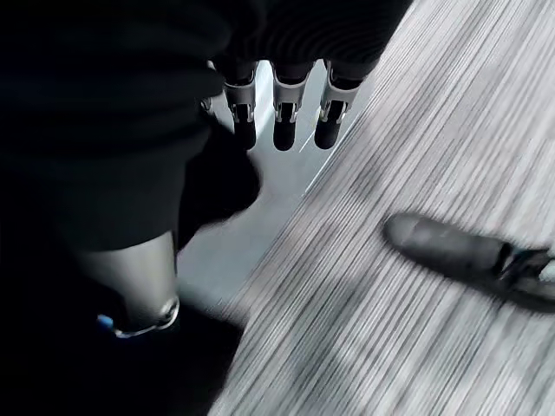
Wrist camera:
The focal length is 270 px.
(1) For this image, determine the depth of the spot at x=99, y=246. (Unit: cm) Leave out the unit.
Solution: 6.4
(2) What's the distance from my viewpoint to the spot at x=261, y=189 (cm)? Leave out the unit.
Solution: 28.3
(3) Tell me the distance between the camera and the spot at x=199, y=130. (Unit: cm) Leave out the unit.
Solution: 6.7
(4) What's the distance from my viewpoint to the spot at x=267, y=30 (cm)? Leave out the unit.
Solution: 7.7
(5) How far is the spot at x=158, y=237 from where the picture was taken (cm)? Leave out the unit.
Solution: 7.2
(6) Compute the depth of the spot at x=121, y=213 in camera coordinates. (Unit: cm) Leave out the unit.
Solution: 6.2
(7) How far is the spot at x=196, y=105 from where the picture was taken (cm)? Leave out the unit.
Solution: 6.5
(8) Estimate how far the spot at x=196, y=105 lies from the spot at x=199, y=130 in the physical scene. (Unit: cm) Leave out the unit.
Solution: 0.6
